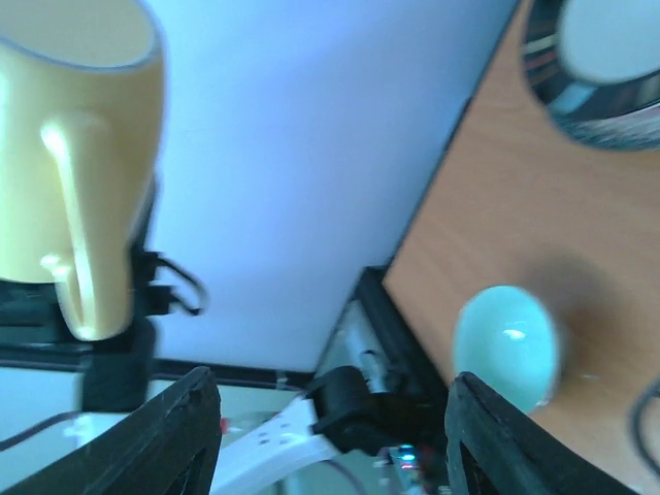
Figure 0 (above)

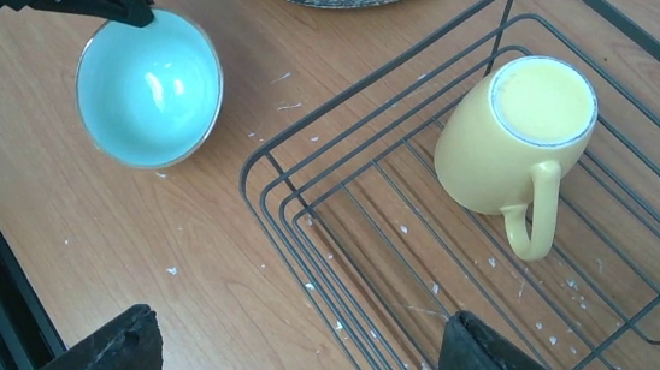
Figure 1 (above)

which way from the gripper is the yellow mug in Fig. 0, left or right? left
